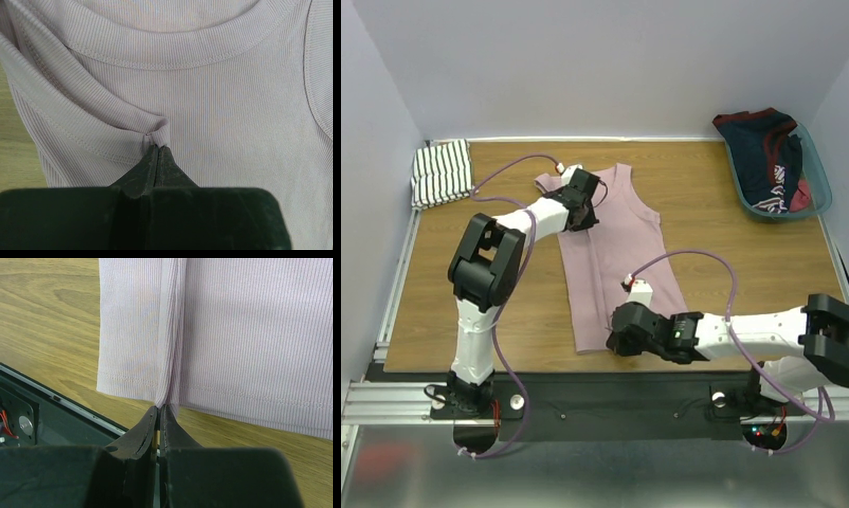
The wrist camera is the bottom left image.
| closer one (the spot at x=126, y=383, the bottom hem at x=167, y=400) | The bottom hem at x=167, y=400. |
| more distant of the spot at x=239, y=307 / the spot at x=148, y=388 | The spot at x=148, y=388. |
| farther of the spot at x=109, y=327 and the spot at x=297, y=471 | The spot at x=109, y=327. |
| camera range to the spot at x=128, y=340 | 18 cm. |
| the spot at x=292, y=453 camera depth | 14 cm. |
